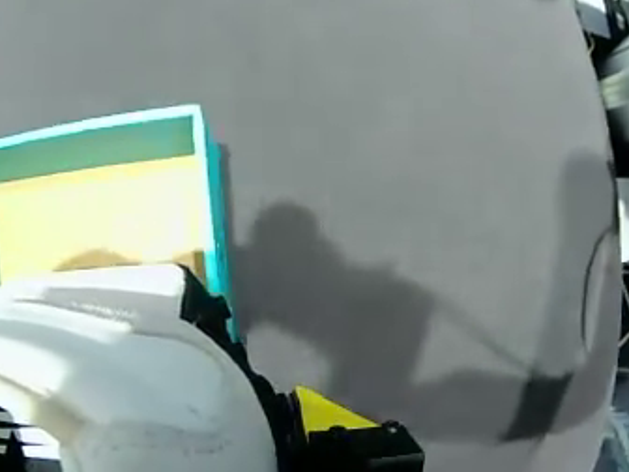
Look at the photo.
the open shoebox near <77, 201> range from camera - 38.7 cm
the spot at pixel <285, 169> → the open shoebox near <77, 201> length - 23.9 cm
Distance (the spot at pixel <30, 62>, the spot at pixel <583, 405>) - 96.5 cm
